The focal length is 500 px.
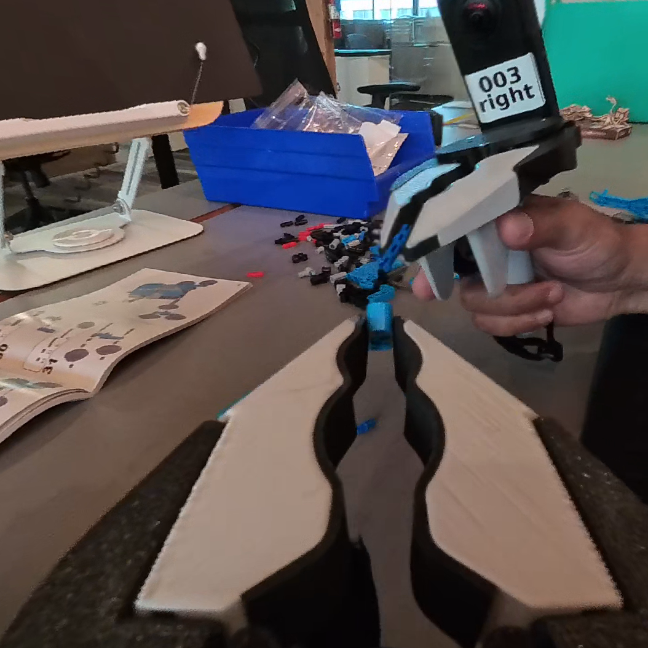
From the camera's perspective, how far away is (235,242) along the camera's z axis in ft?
1.972

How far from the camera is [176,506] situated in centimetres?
7.8

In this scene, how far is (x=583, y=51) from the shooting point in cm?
124.7

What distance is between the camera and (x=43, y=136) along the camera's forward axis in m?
0.473

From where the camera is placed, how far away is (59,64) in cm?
49.9

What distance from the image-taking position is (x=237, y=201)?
74.6 centimetres

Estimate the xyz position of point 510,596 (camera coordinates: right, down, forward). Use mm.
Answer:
(24, 36, 59)

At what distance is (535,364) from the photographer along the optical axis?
33.1 cm

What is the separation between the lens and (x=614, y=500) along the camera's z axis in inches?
2.76

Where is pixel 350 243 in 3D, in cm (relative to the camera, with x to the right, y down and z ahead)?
(3.4, -8.3, 55.5)

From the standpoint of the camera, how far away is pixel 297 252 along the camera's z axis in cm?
55.9
